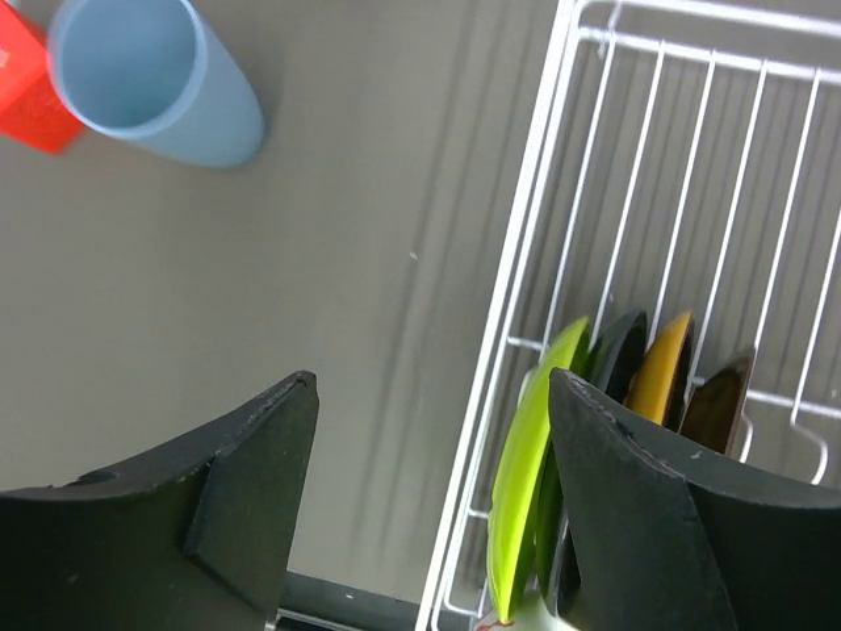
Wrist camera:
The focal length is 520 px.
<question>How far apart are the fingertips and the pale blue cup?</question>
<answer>27.2 centimeters</answer>
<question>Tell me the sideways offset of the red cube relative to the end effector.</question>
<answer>left by 25.5 centimeters</answer>
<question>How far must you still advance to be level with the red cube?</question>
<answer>22.3 centimeters</answer>
